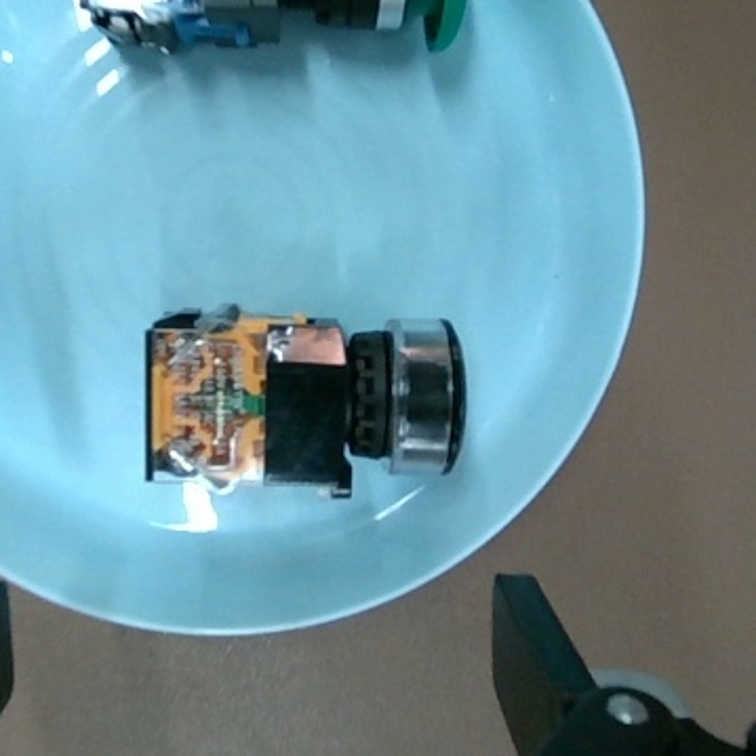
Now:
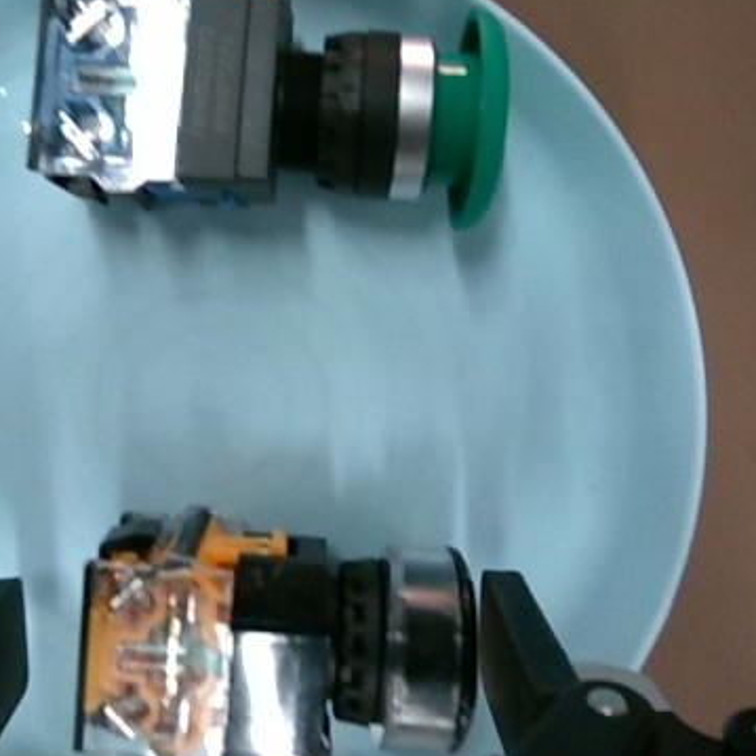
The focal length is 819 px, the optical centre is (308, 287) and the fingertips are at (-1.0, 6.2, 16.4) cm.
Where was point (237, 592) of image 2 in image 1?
[269, 352]
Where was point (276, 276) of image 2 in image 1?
[283, 107]
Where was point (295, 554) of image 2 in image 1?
[314, 325]
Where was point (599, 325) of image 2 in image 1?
[555, 139]
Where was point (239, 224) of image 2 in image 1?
[249, 63]
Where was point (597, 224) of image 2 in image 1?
[550, 49]
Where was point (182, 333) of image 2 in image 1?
[206, 158]
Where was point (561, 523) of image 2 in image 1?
[524, 309]
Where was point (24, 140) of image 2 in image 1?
out of view
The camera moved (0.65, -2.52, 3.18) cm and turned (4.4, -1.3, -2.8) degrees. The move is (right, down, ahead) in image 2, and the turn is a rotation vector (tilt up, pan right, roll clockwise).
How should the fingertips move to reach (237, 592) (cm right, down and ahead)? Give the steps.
Match in image 1: (269, 352)
Lens distortion: small
Corrected for the turn = (269, 352) rotated by (-4.4, 1.3, 2.8) degrees = (283, 414)
Disparity in y = 414 - 592 = -178 px
Pixels from centre = 414 - 287 = 127 px
Depth = (focal length × move down - pixels from centre × move ahead) / disparity = (819 × (-2.52) - 127 × 3.18) / (-178) = (-2063.88 - 403.86) / (-178) = -2467.74 / (-178) = 13.9 cm
Right of the camera = (x - centre x) × depth / focal length = (237 - 308) × 13.9 / 819 = -1.2 cm
Down from the camera = (y - centre y) × depth / focal length = (592 - 287) × 13.9 / 819 = 5.2 cm
From the fingertips = (right, down, depth) - fingertips = (-1.2, 5.2, 13.9) - (-1.0, 6.2, 16.4) = (-0.2, -1.0, -2.5) cm
If I closed now, would that point be between the fingertips? maybe
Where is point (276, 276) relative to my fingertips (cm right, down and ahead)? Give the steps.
Match in image 1: (283, 107)
Lens distortion: small
Corrected for the turn = (283, 107) rotated by (-4.4, 1.3, 2.8) degrees = (309, 171)
Disparity in y = 171 - 276 = -105 px
Pixels from centre = 171 - 287 = -116 px
Depth = (focal length × move down - pixels from centre × move ahead) / disparity = (819 × (-2.52) - (-116) × 3.18) / (-105) = (-2063.88 - (-368.88)) / (-105) = -1695 / (-105) = 16.1 cm
Right of the camera = (x - centre x) × depth / focal length = (276 - 308) × 16.1 / 819 = -0.6 cm
Down from the camera = (y - centre y) × depth / focal length = (276 - 287) × 16.1 / 819 = -0.2 cm
From the fingertips = (right, down, depth) - fingertips = (-0.6, -0.2, 16.1) - (-1.0, 6.2, 16.4) = (0.4, -6.4, -0.3) cm
If I closed now, would that point be between the fingertips? no
